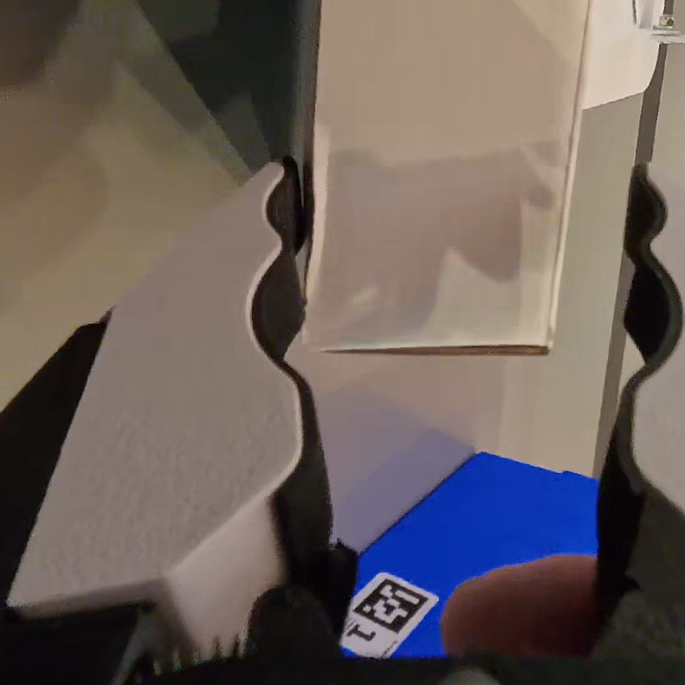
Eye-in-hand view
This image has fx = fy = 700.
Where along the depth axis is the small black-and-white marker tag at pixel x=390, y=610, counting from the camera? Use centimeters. 29.8 centimetres.
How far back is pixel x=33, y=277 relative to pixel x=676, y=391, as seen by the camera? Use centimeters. 10.3 centimetres.
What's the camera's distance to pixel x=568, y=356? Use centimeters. 49.3 centimetres.
